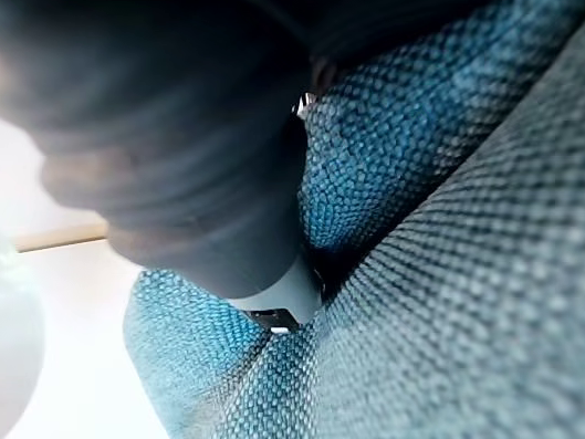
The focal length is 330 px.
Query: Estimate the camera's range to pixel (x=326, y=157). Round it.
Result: Looks like 8 centimeters.
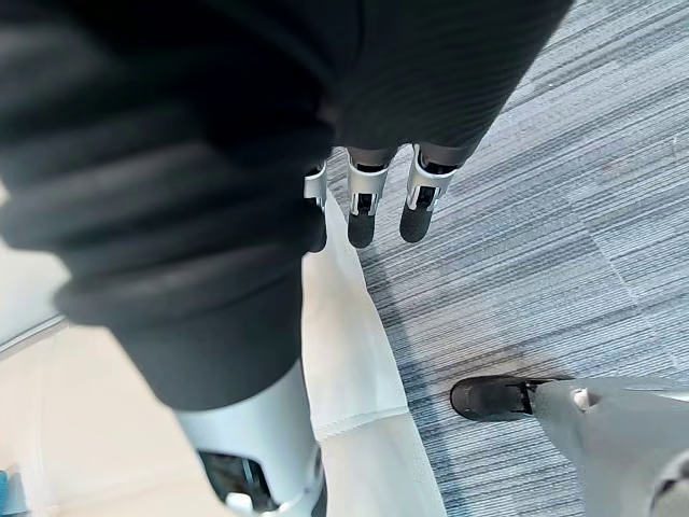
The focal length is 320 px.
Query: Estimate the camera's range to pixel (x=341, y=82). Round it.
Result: Looks like 6 centimeters.
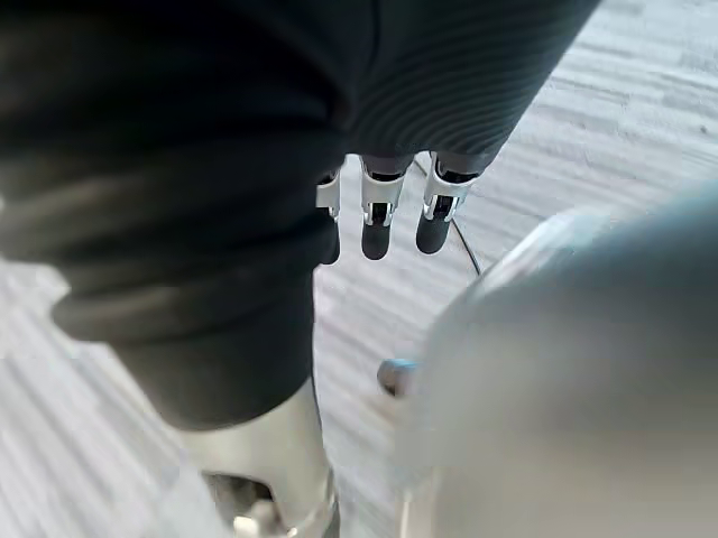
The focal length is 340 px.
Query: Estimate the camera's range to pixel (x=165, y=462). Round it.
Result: Looks like 63 centimeters.
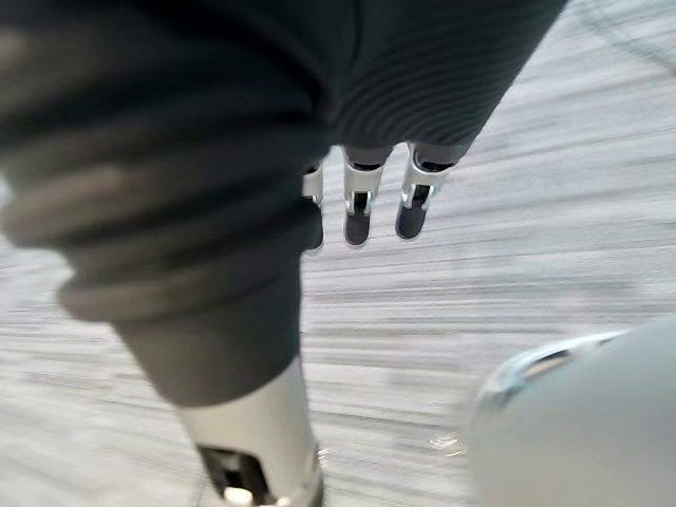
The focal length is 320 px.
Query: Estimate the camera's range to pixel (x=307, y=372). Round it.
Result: Looks like 65 centimeters.
